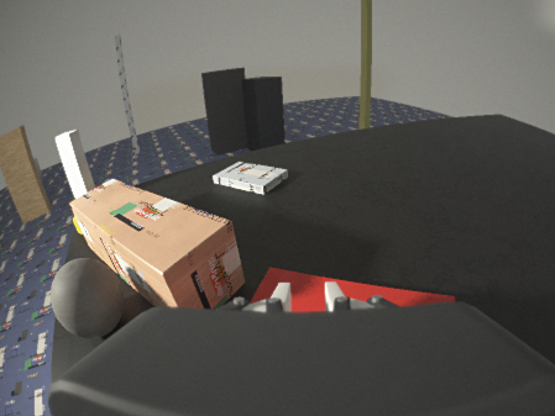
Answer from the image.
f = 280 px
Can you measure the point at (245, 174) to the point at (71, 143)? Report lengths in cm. 29
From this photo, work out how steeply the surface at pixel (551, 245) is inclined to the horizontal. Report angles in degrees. 0
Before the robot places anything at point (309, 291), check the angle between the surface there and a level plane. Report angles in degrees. 0
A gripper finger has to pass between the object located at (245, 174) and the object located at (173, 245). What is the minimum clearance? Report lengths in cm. 14
